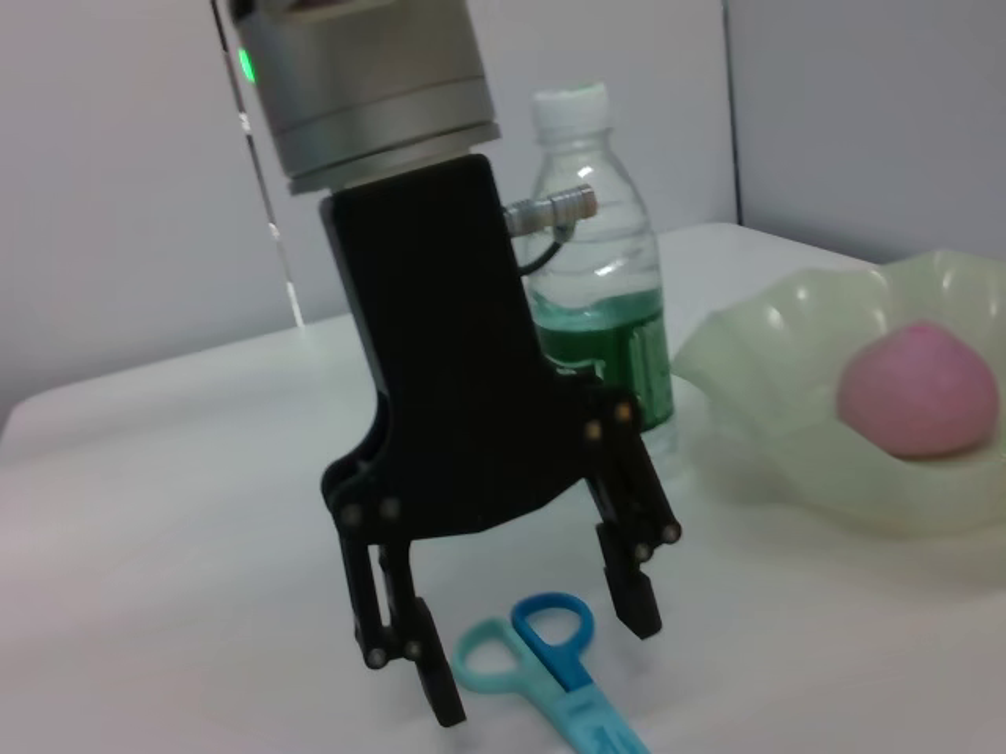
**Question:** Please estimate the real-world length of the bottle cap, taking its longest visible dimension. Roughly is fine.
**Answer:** 3 cm

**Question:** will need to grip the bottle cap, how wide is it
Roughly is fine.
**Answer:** 2 cm

